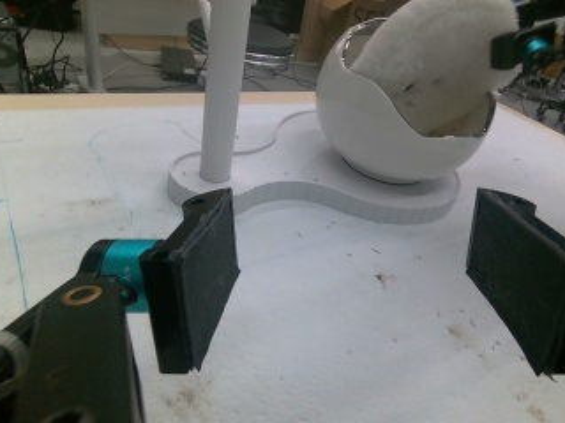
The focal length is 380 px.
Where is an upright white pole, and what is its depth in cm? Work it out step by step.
Pixel: (226, 87)
Edge pixels: (205, 89), (238, 92)
Size in the image = √((238 - 205)² + (92 - 89)²) = 33 px
True size ≈ 1.9 cm
Distance from the camera = focal length × true size / size in the image = 380 × 1.9 / 33 = 21.9 cm
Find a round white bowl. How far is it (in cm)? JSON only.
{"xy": [387, 133], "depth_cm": 25.6}
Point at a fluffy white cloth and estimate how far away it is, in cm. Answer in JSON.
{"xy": [431, 60], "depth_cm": 25.1}
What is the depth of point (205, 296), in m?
0.083
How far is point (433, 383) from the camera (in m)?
0.186
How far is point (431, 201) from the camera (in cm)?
30.4
